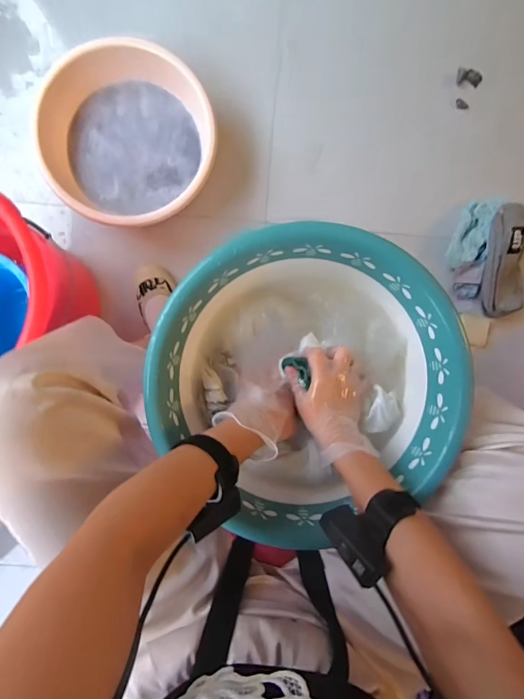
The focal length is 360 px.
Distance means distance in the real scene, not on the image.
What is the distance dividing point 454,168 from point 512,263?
9.28 inches

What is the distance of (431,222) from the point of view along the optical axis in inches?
30.68

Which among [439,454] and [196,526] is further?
[439,454]

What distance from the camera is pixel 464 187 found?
2.509 ft

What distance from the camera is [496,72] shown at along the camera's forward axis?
117.8 centimetres

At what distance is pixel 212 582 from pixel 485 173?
1.41 meters

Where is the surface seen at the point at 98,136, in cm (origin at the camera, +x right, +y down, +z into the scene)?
(-32.4, -42.2, 71.0)

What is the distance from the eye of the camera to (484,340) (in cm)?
80.8

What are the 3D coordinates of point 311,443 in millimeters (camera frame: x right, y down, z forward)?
(66, 127, 482)

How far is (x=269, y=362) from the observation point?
0.50 meters

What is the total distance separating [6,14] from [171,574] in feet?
5.16

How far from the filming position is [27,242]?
47.7 cm

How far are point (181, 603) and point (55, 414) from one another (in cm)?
26.0

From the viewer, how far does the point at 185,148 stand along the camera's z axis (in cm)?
71.6

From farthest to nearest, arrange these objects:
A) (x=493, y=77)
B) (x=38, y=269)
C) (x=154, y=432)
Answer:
1. (x=493, y=77)
2. (x=38, y=269)
3. (x=154, y=432)

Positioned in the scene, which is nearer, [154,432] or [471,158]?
[154,432]

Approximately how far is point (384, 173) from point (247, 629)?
0.86m

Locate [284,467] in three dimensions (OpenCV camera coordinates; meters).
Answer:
(0.030, 0.158, 0.478)

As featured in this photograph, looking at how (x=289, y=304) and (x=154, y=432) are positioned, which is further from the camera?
(x=289, y=304)

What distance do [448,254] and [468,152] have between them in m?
0.22

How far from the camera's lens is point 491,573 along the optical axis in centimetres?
37.6

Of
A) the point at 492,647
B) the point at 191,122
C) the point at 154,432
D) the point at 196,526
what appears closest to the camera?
the point at 492,647

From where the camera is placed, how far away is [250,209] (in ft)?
2.57
